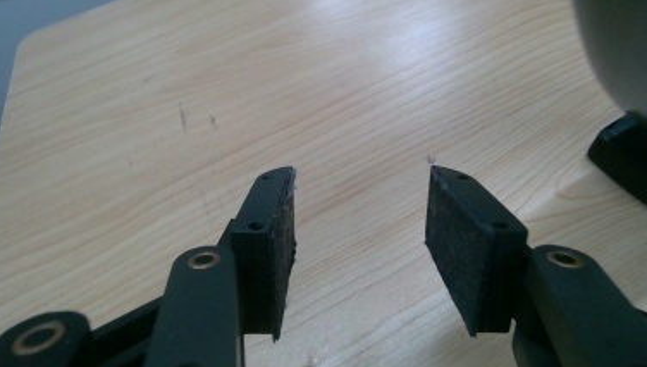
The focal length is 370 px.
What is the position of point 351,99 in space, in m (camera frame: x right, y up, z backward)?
(0.020, 0.059, -0.259)

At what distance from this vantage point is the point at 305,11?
34.4 cm

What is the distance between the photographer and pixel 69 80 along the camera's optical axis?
1.142ft

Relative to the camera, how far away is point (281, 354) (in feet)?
0.54

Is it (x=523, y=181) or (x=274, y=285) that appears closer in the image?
(x=274, y=285)

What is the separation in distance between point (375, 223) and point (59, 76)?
0.35m

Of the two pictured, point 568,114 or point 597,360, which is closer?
point 597,360

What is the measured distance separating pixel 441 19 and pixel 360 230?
0.20m

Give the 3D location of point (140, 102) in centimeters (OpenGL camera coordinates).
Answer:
(-15.0, 6.6, -30.3)

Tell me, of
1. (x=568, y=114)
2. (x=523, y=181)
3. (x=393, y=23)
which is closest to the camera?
(x=523, y=181)

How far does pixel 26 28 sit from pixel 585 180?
147.8 centimetres

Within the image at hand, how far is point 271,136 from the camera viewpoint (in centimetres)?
25.0

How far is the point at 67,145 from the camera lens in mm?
285

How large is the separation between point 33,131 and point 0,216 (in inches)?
3.45

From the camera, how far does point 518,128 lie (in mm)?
216

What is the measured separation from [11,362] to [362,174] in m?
0.18

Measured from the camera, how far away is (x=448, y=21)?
0.961ft

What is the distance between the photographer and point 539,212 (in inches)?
7.18

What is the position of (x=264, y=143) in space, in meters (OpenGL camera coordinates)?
(-0.039, 0.026, -0.247)

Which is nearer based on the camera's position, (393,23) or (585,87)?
(585,87)

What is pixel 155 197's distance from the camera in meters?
0.24

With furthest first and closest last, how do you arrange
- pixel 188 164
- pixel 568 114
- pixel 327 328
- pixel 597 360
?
pixel 188 164
pixel 568 114
pixel 327 328
pixel 597 360

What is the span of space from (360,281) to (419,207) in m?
0.05
